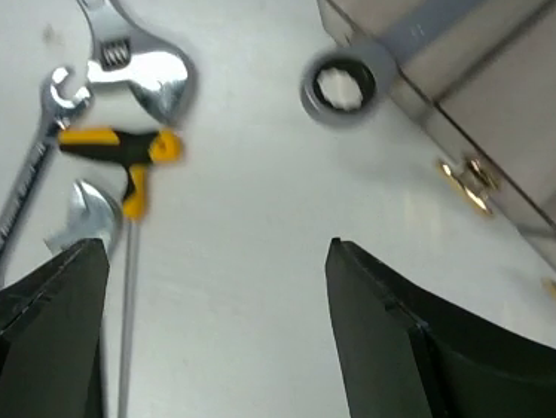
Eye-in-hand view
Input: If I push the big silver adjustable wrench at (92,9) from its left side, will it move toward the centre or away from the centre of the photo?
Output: toward the centre
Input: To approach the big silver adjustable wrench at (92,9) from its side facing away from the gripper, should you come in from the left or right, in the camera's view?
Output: left
